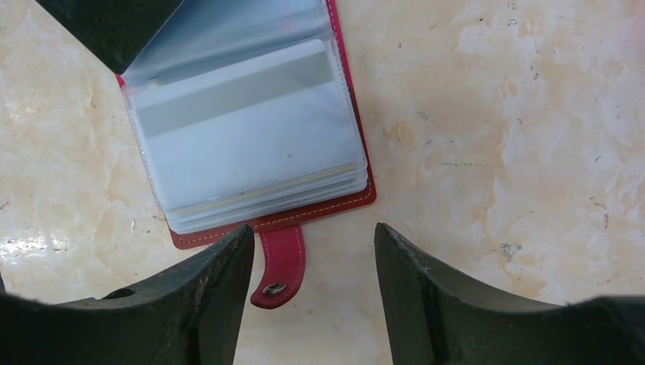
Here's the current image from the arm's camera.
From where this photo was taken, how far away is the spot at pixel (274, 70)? Estimated at 13.9cm.
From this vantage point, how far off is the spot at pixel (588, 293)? Approximately 18.4cm.
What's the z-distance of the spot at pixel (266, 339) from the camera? 18.1cm.
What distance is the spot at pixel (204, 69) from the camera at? It's 13.9cm away.
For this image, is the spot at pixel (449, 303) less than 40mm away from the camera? nope
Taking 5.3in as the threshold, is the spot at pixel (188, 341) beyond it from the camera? nope
